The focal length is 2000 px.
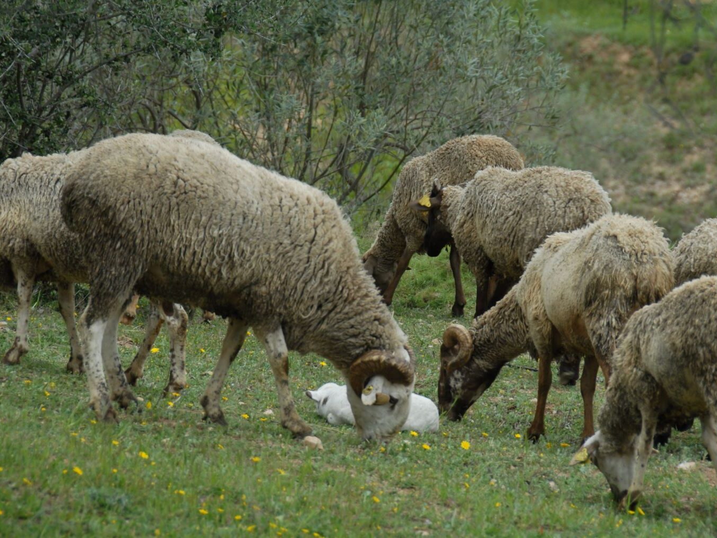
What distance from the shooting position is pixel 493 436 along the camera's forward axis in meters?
18.2

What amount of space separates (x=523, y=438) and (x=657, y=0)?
1071cm

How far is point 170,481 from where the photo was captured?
11.4m

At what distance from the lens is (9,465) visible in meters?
10.9

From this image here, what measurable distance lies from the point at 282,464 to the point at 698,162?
147 ft

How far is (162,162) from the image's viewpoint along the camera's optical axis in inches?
569

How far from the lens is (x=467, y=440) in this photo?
17012mm

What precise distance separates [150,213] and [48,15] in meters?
9.64

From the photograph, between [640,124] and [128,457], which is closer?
[128,457]

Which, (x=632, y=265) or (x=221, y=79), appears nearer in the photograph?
(x=632, y=265)

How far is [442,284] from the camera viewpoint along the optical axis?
33369 millimetres

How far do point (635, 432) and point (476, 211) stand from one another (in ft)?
33.8

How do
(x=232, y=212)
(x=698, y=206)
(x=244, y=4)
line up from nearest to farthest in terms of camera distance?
(x=232, y=212), (x=244, y=4), (x=698, y=206)

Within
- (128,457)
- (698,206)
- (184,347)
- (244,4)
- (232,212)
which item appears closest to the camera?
(128,457)

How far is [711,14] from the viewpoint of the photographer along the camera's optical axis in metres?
11.6

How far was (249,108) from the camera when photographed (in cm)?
3085

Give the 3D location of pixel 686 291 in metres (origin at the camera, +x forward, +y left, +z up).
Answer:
(13.55, -2.23, -0.15)

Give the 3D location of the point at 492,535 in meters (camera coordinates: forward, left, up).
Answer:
(11.43, -0.77, -1.52)

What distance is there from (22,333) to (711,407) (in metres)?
7.69

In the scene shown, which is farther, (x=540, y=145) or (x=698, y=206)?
(x=698, y=206)

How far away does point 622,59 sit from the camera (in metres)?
61.3

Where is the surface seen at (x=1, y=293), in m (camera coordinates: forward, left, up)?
(24.77, 4.42, -0.30)

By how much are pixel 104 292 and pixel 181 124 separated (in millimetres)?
19039
